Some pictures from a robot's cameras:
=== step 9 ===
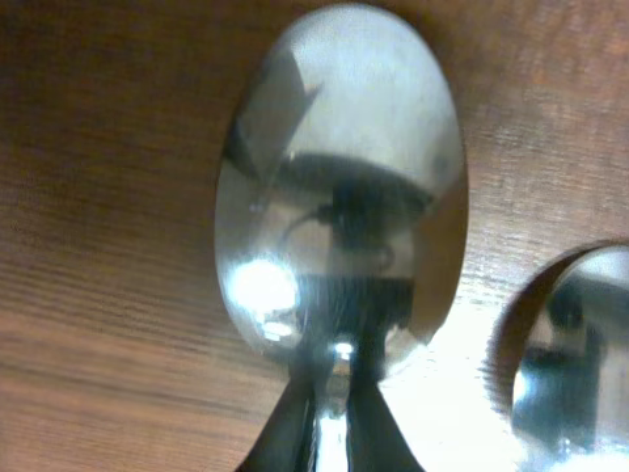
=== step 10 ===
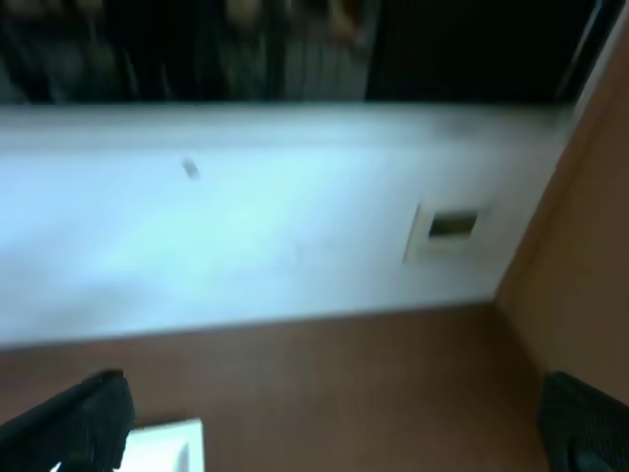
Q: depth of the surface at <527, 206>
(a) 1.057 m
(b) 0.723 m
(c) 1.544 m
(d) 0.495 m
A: (b) 0.723 m
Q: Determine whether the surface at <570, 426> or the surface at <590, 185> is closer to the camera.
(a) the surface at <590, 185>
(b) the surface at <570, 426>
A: (b) the surface at <570, 426>
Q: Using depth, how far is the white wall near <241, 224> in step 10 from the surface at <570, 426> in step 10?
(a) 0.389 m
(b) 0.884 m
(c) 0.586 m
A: (c) 0.586 m
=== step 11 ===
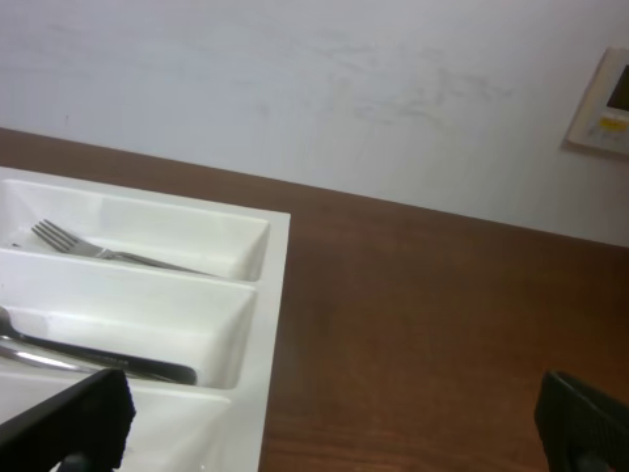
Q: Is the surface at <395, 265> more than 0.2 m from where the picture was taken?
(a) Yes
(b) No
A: (a) Yes
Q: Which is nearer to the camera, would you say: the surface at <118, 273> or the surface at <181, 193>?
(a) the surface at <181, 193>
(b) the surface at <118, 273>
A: (b) the surface at <118, 273>
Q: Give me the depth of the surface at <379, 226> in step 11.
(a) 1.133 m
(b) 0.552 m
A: (b) 0.552 m
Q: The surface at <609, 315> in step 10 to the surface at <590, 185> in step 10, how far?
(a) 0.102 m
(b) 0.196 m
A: (b) 0.196 m
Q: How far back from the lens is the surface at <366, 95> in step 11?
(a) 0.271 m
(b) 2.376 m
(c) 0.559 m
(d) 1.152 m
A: (c) 0.559 m
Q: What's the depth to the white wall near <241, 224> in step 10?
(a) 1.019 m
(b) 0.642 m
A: (b) 0.642 m
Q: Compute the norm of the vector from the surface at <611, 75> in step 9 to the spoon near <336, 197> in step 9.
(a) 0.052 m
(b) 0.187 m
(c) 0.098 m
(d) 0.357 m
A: (a) 0.052 m
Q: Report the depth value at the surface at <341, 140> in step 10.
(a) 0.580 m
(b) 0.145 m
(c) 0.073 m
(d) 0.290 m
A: (a) 0.580 m
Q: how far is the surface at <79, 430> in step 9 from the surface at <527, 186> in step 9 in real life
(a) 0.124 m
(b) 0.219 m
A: (a) 0.124 m
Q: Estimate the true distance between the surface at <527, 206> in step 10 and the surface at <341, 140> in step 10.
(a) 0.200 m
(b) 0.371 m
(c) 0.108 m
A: (b) 0.371 m
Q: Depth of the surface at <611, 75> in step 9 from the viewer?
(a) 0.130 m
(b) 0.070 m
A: (b) 0.070 m
